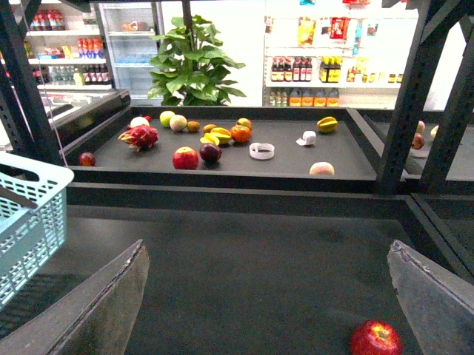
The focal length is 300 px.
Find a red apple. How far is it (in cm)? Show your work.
Location: (375, 339)
Opposite edges: (351, 337), (399, 337)
Size in pixels = 399 − 351 = 48 px
Physical size ≈ 7.1 cm
Distance from the camera = focal length × physical size / size in pixels = 300 × 7.1 / 48 = 44.4 cm
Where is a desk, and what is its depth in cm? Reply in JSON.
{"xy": [258, 296], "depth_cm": 59.5}
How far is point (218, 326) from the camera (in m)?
0.543
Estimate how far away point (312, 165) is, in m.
1.066
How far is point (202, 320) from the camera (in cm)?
55.3
